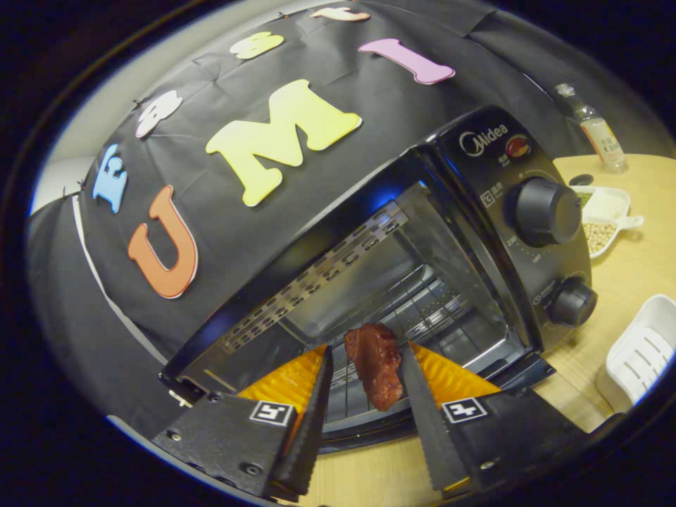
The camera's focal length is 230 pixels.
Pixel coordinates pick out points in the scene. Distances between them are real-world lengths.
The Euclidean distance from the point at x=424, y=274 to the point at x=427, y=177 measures 23 cm.
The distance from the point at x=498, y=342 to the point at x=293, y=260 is 15 cm.
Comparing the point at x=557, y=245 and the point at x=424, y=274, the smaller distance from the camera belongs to the point at x=557, y=245.
